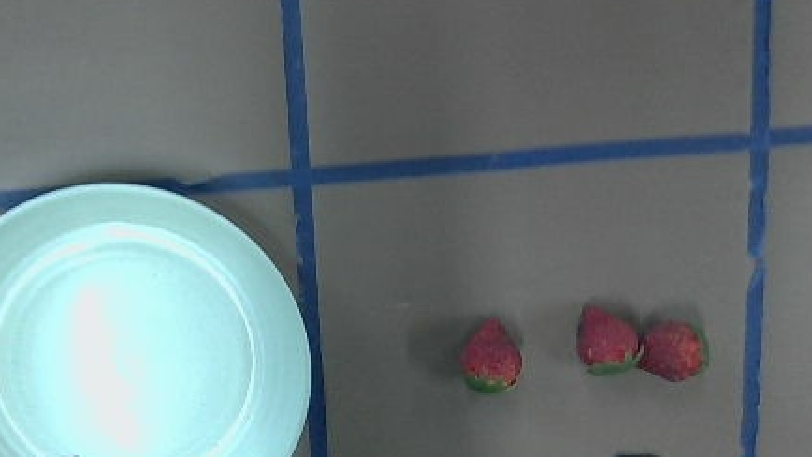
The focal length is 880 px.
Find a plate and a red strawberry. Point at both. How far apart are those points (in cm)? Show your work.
Plate: at (113, 330), depth ~ 45.7 cm
Red strawberry: at (493, 362), depth ~ 44.3 cm
Gap in the image plane ~ 19.5 cm
Depth gap = 45.7 - 44.3 = 1.4 cm
Distance = sqrt(gap in the image plane**2 + depth gap**2) = sqrt(19.5**2 + 1.4**2) = 19.6 cm
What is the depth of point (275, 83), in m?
0.440
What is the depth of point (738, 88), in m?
0.448
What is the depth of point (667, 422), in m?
0.481
